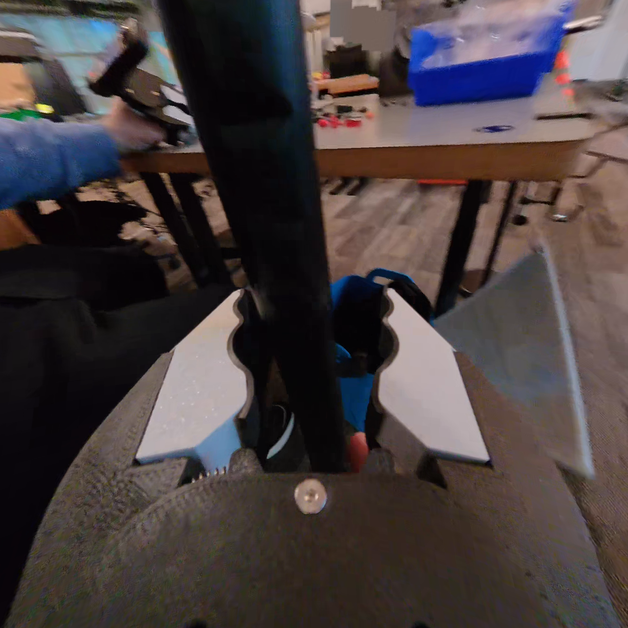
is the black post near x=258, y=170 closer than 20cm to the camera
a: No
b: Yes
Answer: b
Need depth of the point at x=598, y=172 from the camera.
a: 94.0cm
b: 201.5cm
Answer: b
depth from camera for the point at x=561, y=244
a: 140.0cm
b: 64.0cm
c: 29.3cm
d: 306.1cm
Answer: a
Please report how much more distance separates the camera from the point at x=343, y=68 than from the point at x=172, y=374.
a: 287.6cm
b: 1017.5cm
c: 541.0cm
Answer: a
